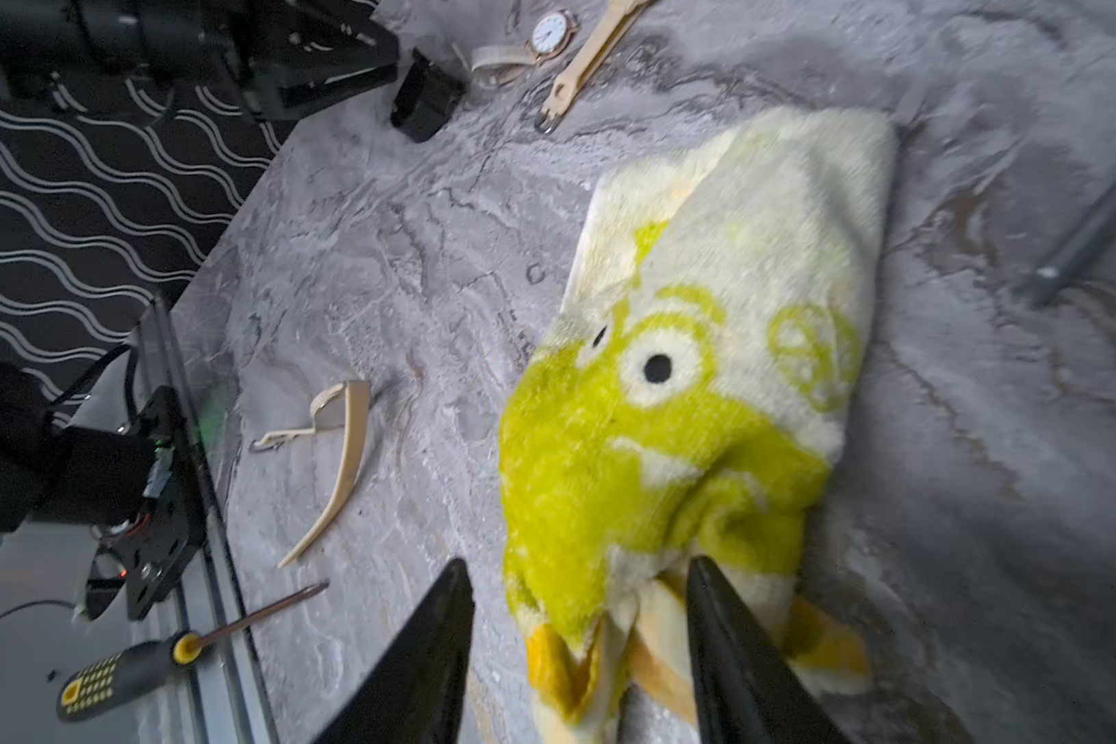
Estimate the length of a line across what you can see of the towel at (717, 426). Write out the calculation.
Physical size ≈ 11.0 cm
Edge pixels: (502, 416), (845, 433)
Size in pixels = √((845 − 502)² + (433 − 416)²) = 343 px
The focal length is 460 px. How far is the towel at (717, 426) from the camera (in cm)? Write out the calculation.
Distance from the camera = focal length × physical size / size in pixels = 460 × 11.0 / 343 = 14.8 cm
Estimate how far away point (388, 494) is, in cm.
24.6
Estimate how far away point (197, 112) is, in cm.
53.6
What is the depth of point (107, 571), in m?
0.34
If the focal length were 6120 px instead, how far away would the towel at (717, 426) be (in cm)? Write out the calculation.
Distance from the camera = focal length × physical size / size in pixels = 6120 × 11.0 / 343 = 196.3 cm
